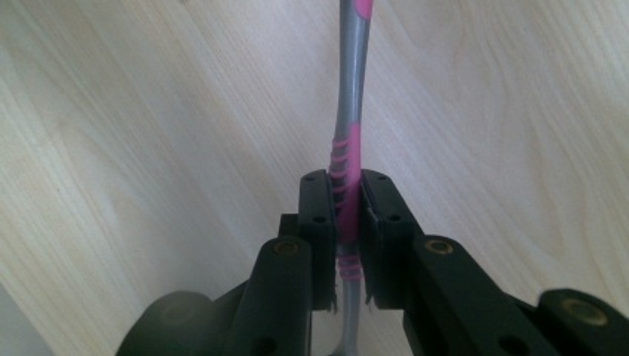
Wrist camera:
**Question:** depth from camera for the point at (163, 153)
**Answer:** 15.4 cm.

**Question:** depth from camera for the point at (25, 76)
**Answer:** 15.0 cm.

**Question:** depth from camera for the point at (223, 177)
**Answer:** 15.6 cm.

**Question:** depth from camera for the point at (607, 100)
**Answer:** 15.7 cm.

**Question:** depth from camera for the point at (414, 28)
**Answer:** 15.2 cm.

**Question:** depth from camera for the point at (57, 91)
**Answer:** 15.1 cm.

